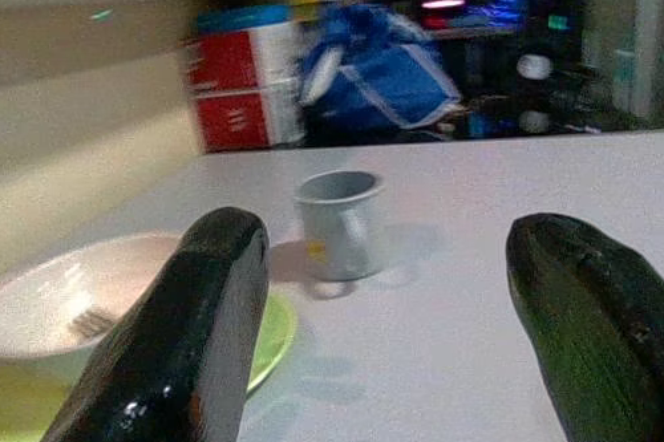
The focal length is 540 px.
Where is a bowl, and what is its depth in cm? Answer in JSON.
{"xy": [81, 301], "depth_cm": 40.4}
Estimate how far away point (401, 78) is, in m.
0.944
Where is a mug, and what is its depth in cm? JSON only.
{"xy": [340, 223], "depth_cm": 43.5}
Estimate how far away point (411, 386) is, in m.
0.328
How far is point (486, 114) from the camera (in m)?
1.094
